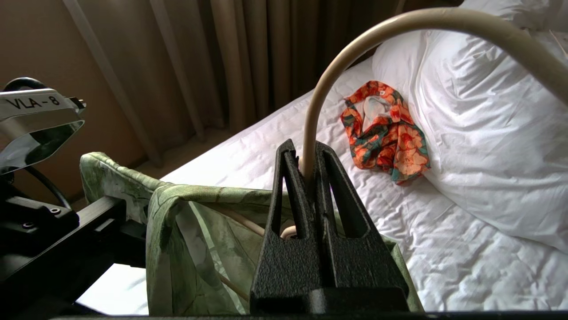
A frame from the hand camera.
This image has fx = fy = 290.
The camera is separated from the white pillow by 77.8 cm.
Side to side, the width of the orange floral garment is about 23.7 cm.
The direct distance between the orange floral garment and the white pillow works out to 28.0 cm.
